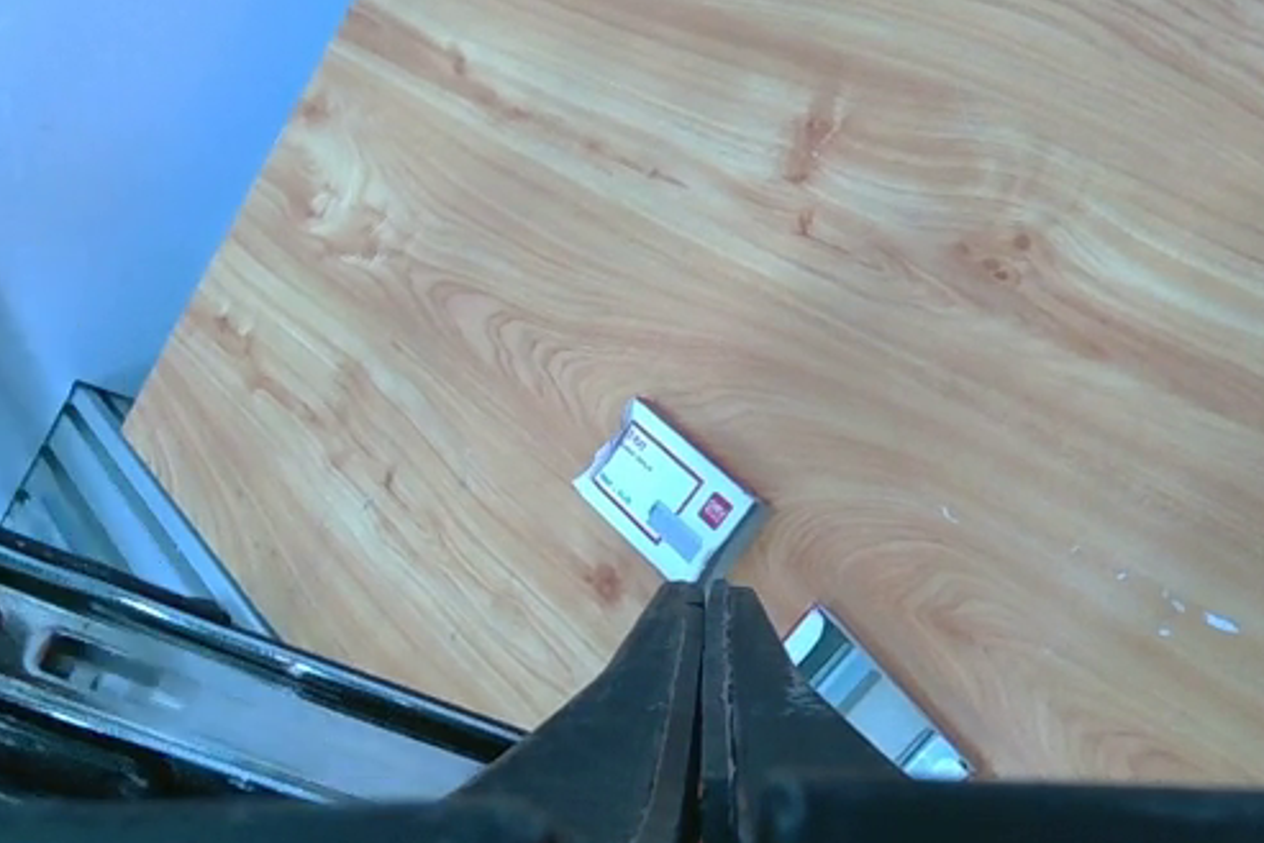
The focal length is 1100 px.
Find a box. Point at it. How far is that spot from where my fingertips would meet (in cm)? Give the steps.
Where the fingertips would meet: at (657, 619), depth ≈ 14.9 cm
Box: at (678, 506), depth ≈ 36.2 cm
Forward = object depth − fingertip depth = 36.2 − 14.9 = 21.3 cm
Right of the fingertips ≈ -0.2 cm
Down from the fingertips ≈ -1.1 cm
Distance = √(forward² + right² + down²) = √(21.3² + (-0.2)² + (-1.1)²) = 21.3 cm
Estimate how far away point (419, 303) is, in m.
0.484
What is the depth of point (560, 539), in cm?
40.4
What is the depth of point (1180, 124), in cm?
31.1
